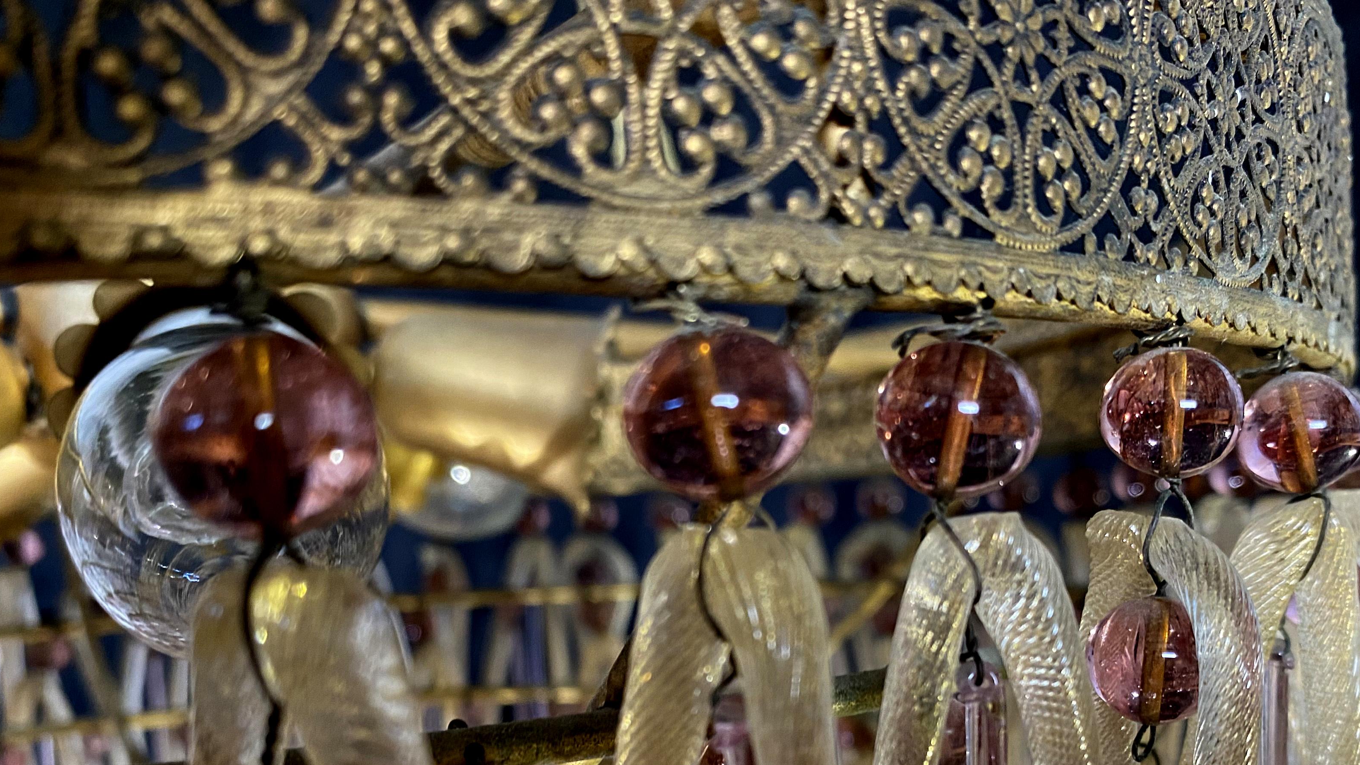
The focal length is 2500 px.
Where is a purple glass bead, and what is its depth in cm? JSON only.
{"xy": [266, 436], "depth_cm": 22.4}
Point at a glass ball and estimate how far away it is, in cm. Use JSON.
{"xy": [152, 513], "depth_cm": 31.4}
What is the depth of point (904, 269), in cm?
24.7
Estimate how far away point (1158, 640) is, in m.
0.276
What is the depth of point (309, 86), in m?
0.230
